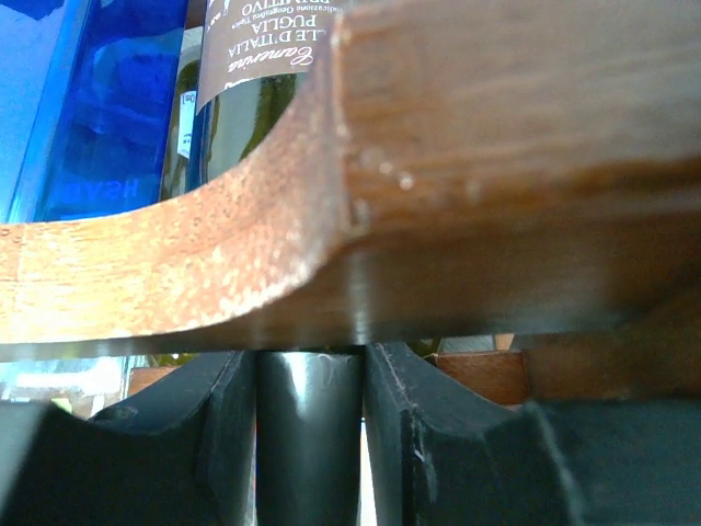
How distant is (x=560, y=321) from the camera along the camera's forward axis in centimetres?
8.7

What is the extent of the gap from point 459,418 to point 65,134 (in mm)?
139

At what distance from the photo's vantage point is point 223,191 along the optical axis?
0.070 metres

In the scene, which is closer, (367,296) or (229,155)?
(367,296)

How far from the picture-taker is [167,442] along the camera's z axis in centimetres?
5.9

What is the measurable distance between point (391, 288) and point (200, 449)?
1.68 inches

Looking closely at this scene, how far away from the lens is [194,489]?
0.072 metres

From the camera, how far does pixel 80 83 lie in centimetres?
14.7

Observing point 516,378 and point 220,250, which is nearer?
point 220,250

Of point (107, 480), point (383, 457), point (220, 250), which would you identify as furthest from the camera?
point (383, 457)

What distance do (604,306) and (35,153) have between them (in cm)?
14.5

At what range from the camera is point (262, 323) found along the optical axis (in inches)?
2.91

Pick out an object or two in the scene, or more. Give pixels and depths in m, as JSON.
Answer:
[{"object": "scalloped rail", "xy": [134, 263], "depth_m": 0.072}]

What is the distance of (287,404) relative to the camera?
114 mm

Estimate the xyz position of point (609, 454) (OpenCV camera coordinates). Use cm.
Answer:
(1.8, 1.3, 3.3)

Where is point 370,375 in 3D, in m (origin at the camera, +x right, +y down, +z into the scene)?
(0.005, 0.028, 0.118)

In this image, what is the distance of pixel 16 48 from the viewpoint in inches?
5.69
